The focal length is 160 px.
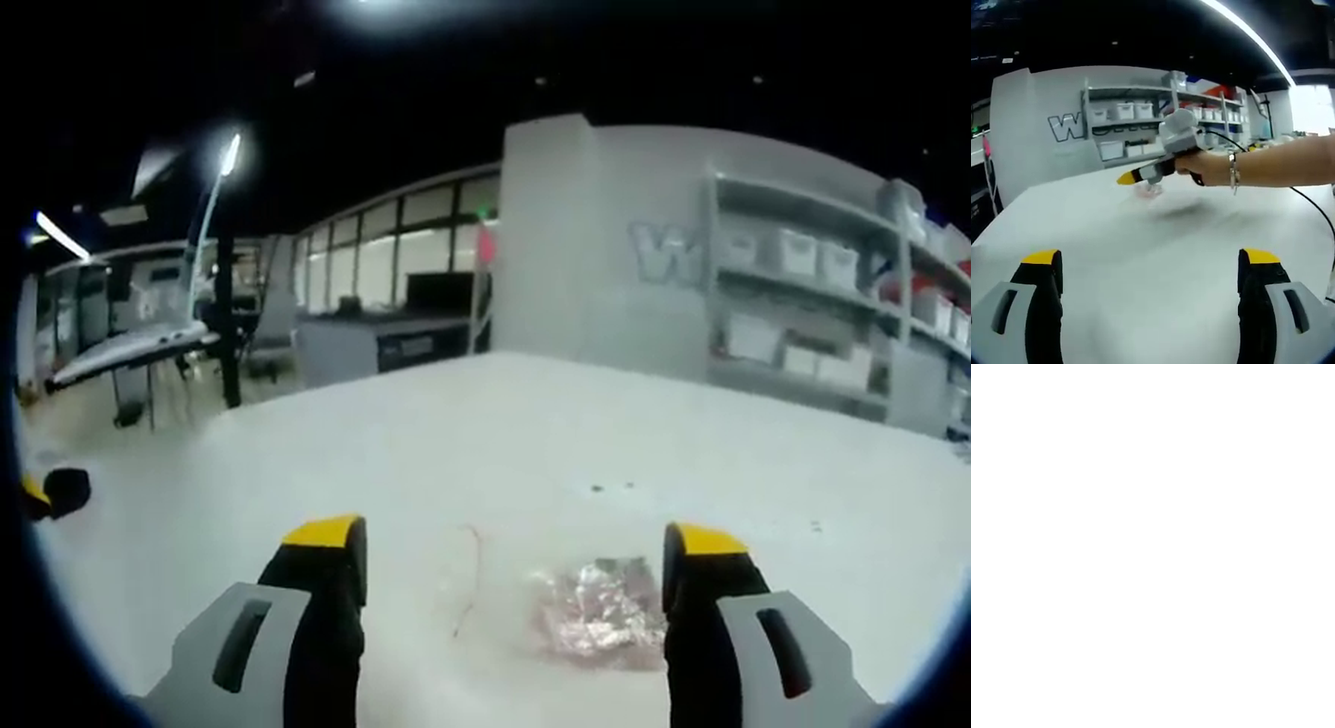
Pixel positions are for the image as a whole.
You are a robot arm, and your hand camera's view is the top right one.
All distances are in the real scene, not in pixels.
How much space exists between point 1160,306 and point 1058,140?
3.11m

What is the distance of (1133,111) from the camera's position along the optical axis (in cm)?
255.2

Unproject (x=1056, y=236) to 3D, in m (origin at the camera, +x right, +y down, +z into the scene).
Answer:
(-0.198, 0.111, 0.273)

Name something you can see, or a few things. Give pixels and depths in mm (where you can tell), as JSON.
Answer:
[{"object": "black cable", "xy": [1324, 213]}, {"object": "shelf", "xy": [1131, 125]}, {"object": "big white table", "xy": [1154, 258], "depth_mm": 201}, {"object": "resealable bag", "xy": [1148, 189], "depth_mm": 440}]

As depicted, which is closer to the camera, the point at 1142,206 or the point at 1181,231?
the point at 1181,231

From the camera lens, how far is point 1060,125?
8.245 ft

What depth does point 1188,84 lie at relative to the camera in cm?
342.6

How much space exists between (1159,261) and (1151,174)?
6.32 inches

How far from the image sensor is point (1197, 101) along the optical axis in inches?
153.61

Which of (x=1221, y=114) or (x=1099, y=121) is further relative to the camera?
(x=1221, y=114)

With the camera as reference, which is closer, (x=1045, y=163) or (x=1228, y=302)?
(x=1228, y=302)

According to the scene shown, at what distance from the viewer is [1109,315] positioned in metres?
0.11

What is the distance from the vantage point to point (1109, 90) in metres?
2.35

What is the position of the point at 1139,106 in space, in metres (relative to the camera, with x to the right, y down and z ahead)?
(-0.241, -1.314, 2.575)

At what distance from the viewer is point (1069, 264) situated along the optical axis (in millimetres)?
193

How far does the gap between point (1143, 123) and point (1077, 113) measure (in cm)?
141.7

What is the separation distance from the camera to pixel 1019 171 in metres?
2.14

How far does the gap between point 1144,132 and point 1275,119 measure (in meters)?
5.05
